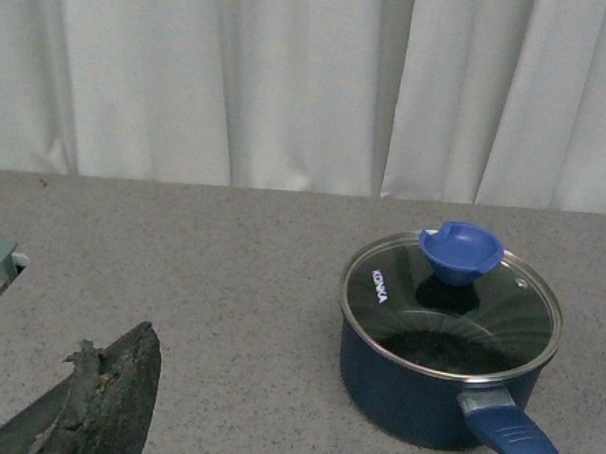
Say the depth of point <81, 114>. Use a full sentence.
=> In this image, the depth of point <81, 114> is roughly 701 millimeters.
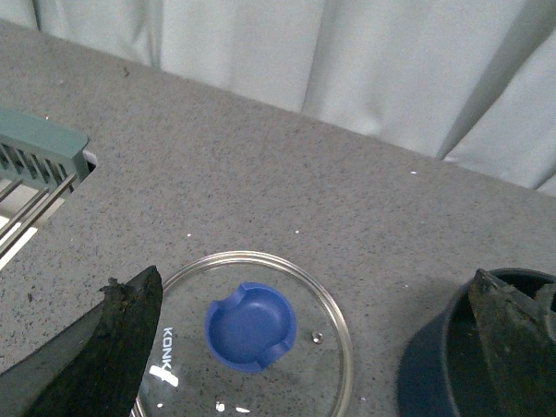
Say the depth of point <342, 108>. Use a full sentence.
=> In this image, the depth of point <342, 108> is roughly 477 millimeters.
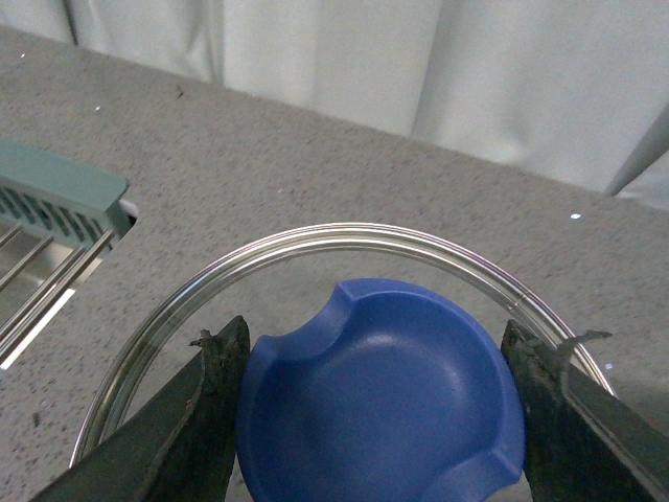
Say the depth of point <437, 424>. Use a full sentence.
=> In this image, the depth of point <437, 424> is roughly 88 millimeters.
